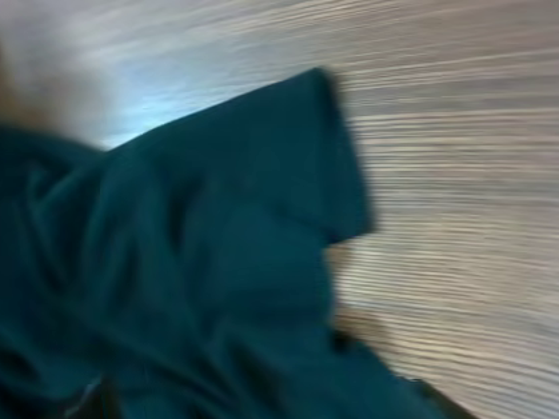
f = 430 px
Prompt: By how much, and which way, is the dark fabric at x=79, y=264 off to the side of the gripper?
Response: 132 mm to the left.

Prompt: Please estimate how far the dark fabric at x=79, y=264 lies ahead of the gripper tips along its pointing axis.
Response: ~194 mm.

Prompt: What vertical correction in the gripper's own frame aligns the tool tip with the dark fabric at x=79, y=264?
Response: 71 mm down.

